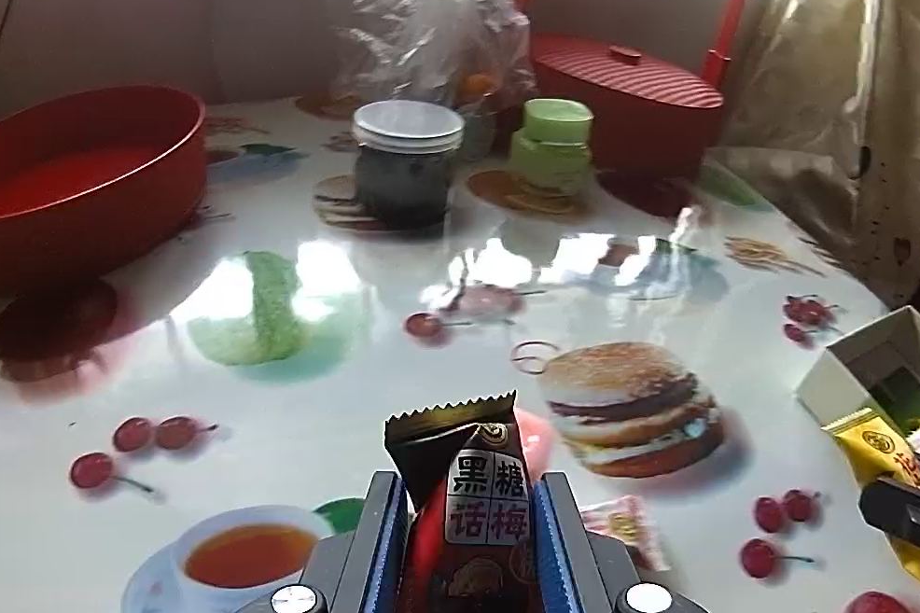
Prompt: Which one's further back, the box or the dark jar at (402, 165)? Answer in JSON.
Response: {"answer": "dark jar"}

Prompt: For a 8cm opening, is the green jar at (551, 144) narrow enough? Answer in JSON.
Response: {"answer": true}

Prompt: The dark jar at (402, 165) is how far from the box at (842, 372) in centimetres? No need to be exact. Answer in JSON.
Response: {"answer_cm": 29}

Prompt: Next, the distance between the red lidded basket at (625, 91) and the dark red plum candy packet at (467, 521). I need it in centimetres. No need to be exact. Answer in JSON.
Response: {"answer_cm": 43}

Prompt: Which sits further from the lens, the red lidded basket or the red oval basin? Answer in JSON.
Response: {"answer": "red lidded basket"}

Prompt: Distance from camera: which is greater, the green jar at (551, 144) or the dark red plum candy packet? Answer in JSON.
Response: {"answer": "green jar"}

